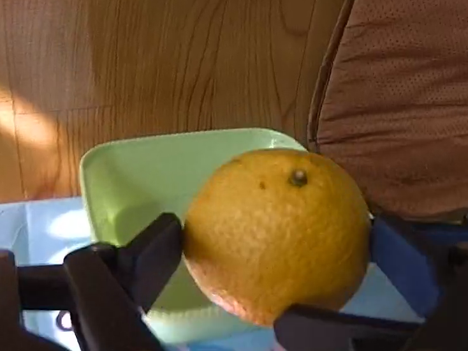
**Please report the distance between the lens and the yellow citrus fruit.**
Approximately 12.6 centimetres

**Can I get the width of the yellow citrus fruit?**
Approximately 5.5 centimetres

